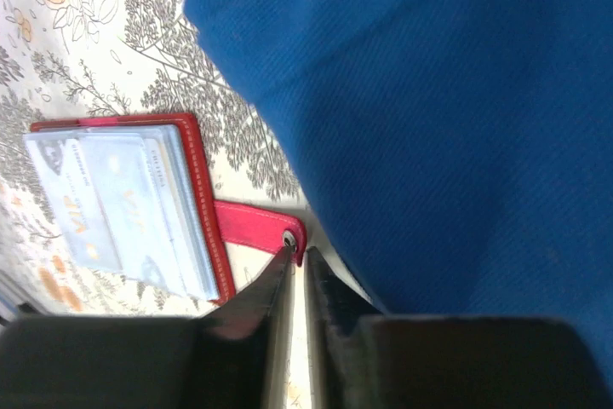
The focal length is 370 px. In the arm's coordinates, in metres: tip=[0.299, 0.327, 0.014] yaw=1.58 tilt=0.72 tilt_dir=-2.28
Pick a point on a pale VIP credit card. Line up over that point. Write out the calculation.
Pale VIP credit card: at (54, 149)
Going straight down, the gripper lands at: (305, 248)
Gap right in the image: about -0.164 m
Gap up in the image: about 0.023 m
Image right, in the arm's axes = (cos(yaw), sin(yaw)) = (cos(1.58), sin(1.58)) = (-0.009, 1.000)
Image up, in the arm's axes = (-sin(yaw), cos(yaw)) = (-1.000, -0.009)
Move = gap right * image right + gap up * image up = -0.164 * (-0.009, 1.000) + 0.023 * (-1.000, -0.009) = (-0.022, -0.164) m
Target = tip + move = (0.299, 0.327) + (-0.022, -0.164) = (0.277, 0.163) m
Length of the move = sqrt((-0.022)^2 + (-0.164)^2) = 0.165 m
Lined up already (within 0.02 m)? 0.165 >= 0.02, so no
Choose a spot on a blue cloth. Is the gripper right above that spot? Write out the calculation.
Blue cloth: at (458, 112)
Going straight down, the gripper lands at: (305, 248)
Gap right in the image: about 0.058 m
Gap up in the image: about 0.064 m
Image right, in the arm's axes = (cos(yaw), sin(yaw)) = (cos(1.58), sin(1.58)) = (-0.009, 1.000)
Image up, in the arm's axes = (-sin(yaw), cos(yaw)) = (-1.000, -0.009)
Move = gap right * image right + gap up * image up = 0.058 * (-0.009, 1.000) + 0.064 * (-1.000, -0.009) = (-0.065, 0.057) m
Target = tip + move = (0.299, 0.327) + (-0.065, 0.057) = (0.234, 0.384) m
Length of the move = sqrt((-0.065)^2 + 0.057^2) = 0.086 m
Lined up (within 0.02 m)? 0.086 >= 0.02, so no
